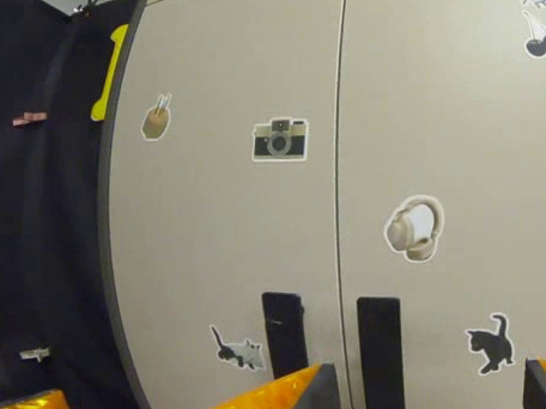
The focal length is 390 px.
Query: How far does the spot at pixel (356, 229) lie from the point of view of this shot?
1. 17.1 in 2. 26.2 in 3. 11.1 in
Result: 3
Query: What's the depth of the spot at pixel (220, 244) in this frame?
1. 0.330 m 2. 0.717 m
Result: 1
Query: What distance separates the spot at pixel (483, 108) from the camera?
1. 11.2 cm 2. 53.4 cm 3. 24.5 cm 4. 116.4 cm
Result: 3
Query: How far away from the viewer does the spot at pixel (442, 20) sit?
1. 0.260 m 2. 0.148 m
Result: 1
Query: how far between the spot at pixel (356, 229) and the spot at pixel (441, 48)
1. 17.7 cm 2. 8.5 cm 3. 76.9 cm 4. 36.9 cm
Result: 1
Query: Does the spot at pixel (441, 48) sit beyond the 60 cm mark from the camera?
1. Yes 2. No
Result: 2
